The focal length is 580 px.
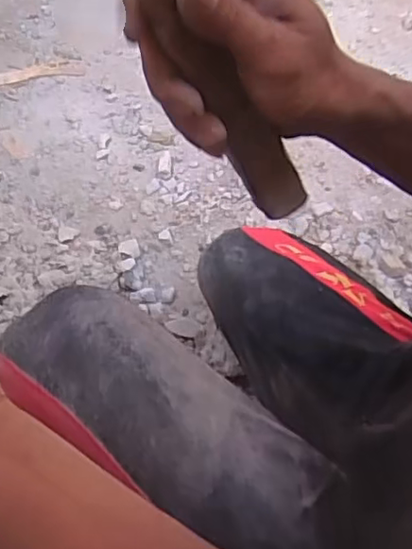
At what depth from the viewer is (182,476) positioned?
0.363 meters

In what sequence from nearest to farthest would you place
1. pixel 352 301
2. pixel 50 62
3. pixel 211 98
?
pixel 211 98 → pixel 352 301 → pixel 50 62

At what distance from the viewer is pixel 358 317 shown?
0.604m

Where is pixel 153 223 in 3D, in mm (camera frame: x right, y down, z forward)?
(-89, -86, 942)

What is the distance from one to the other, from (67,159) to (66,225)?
13.7 cm

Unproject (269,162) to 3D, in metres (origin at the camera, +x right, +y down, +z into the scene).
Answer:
(0.036, -0.066, 0.342)

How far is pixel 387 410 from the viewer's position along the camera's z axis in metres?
0.528

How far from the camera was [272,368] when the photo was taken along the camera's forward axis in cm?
60.6

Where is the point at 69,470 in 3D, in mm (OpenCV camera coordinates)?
(-67, 92, 285)

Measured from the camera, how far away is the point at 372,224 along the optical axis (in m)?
0.975

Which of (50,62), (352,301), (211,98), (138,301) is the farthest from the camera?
(50,62)

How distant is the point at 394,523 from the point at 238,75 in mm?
247

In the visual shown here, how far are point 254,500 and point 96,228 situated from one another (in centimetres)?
62.5

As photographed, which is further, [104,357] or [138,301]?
[138,301]

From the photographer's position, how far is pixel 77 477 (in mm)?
286

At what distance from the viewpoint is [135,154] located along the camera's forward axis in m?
1.010

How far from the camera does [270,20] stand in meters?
0.254

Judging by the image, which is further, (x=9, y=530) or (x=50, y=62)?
(x=50, y=62)

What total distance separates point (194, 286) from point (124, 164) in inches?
10.30

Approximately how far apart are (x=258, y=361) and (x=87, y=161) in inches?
21.37

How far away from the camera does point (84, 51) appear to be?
1128 millimetres

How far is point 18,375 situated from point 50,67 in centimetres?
89.2
